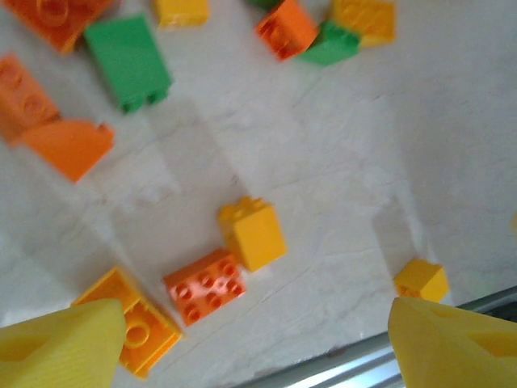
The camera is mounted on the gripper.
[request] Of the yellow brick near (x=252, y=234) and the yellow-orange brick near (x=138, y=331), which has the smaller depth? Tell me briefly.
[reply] It's the yellow-orange brick.
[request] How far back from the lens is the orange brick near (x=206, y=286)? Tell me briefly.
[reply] About 20.7 centimetres from the camera.
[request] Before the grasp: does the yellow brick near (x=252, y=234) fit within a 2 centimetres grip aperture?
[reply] nope
